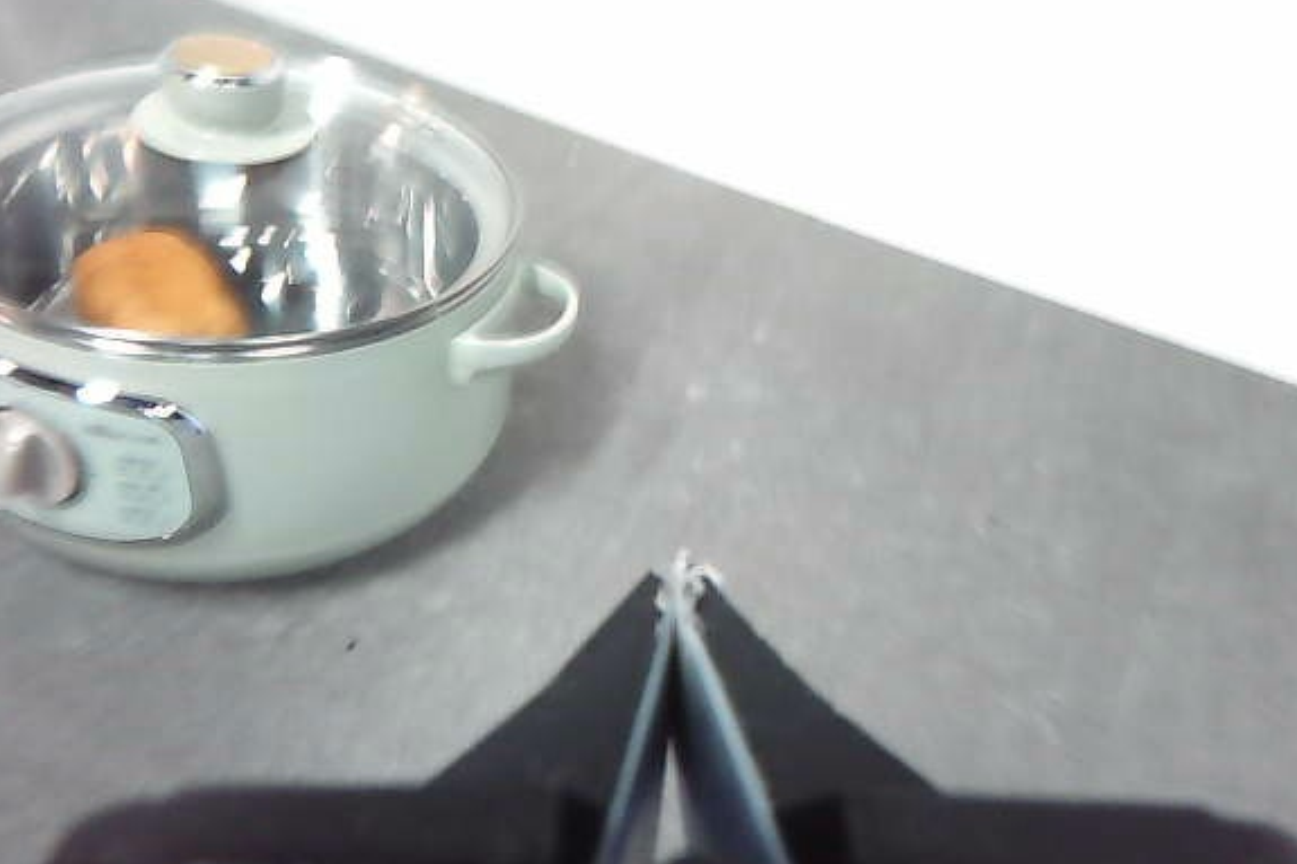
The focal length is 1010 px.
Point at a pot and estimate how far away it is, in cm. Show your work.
Location: (237, 422)
Opposite edges: (262, 43), (262, 578)
Size in the image = 578 - 43 = 535 px
Actual size ≈ 21.3 cm
Distance from the camera = focal length × actual size / size in the image = 1010 × 21.3 / 535 = 40.2 cm
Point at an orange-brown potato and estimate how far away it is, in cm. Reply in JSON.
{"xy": [156, 283], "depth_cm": 42.2}
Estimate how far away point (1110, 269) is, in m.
0.737
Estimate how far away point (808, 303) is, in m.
0.700
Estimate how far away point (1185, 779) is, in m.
0.452
